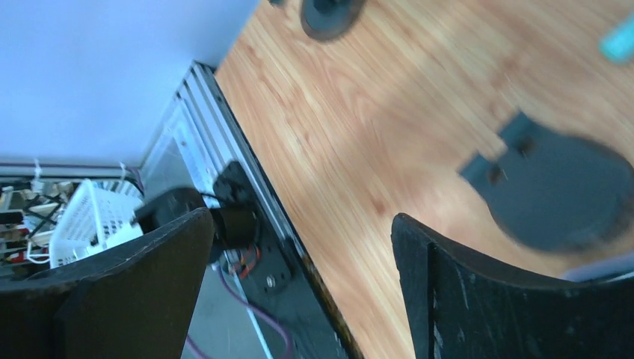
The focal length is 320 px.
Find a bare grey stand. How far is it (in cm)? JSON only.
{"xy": [557, 191], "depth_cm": 20.0}
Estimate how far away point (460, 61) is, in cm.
29.1
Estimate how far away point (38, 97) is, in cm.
48.1
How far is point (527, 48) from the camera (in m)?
0.258
